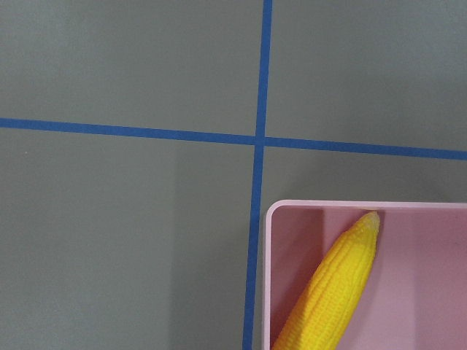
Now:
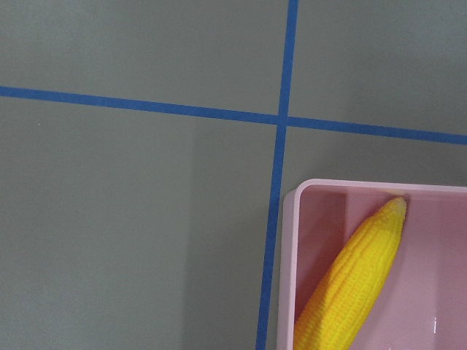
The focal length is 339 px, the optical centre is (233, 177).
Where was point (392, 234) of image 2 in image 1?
[367, 247]
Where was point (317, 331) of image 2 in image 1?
[297, 344]
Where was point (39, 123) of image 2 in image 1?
[26, 151]
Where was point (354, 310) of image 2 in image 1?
[331, 323]
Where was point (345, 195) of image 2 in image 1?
[322, 210]
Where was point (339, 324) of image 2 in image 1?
[318, 337]
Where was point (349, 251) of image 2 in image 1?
[326, 265]
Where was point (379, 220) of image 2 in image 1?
[354, 234]
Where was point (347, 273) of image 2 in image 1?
[324, 287]
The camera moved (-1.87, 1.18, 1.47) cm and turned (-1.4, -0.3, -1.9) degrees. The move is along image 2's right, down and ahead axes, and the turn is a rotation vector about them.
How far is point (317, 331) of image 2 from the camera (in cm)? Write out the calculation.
Same point in image 1: (297, 344)
Lens distortion: small
Without the rotation = (297, 344) rotated by (1.4, 0.3, 1.9) degrees = (293, 336)
Parallax in x = 293 − 317 = -24 px
Pixels from centre = 293 − 233 = 60 px
Depth = (focal length × move right − pixels from centre × move ahead) / parallax = (339 × (-1.87) − 60 × 1.47) / (-24) = (-633.93 − 88.2) / (-24) = -722.13 / (-24) = 30.1 cm
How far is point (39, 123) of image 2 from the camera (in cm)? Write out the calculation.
Same point in image 1: (26, 151)
Lens distortion: small
Without the rotation = (26, 151) rotated by (1.4, 0.3, 1.9) degrees = (29, 136)
Parallax in y = 136 − 123 = 13 px
Pixels from centre = 136 − 177 = -41 px
Depth = (focal length × move down − pixels from centre × move ahead) / parallax = (339 × 1.18 − (-41) × 1.47) / 13 = (400.02 − (-60.27)) / 13 = 460.29 / 13 = 35.4 cm
